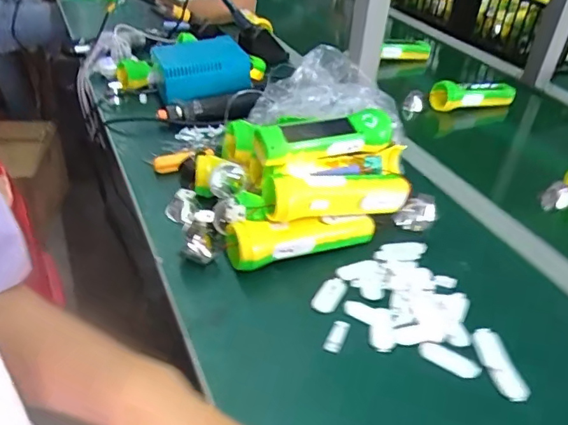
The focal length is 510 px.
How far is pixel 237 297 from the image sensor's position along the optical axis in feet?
1.70

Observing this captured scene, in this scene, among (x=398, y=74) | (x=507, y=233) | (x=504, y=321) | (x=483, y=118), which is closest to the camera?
(x=504, y=321)

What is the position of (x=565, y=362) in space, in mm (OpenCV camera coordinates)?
(257, 138, 462)

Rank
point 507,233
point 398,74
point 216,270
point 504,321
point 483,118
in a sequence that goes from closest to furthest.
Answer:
point 504,321 → point 216,270 → point 507,233 → point 483,118 → point 398,74

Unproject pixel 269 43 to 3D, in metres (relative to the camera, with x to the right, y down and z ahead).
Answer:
(-0.029, -0.343, 1.028)

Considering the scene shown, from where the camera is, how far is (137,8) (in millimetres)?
1331

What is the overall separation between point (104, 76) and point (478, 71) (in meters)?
0.99

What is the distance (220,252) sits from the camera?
0.56 metres

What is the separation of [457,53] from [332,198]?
3.397ft

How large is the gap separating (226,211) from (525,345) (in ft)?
1.08

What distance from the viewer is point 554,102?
1.09 metres

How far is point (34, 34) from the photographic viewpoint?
1.69m

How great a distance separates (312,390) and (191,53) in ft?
2.05

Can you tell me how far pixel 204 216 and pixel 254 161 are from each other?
0.304 ft

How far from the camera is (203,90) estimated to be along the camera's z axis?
832 mm

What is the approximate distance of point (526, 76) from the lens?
46.20 inches

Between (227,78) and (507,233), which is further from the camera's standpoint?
(227,78)

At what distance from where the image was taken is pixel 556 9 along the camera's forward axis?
1.12 m

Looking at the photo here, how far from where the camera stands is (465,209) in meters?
0.69

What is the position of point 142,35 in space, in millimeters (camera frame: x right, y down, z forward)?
(-295, -368, 1056)

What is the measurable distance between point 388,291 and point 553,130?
0.82 m

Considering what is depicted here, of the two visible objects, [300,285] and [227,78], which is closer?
[300,285]

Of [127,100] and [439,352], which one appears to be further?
[127,100]
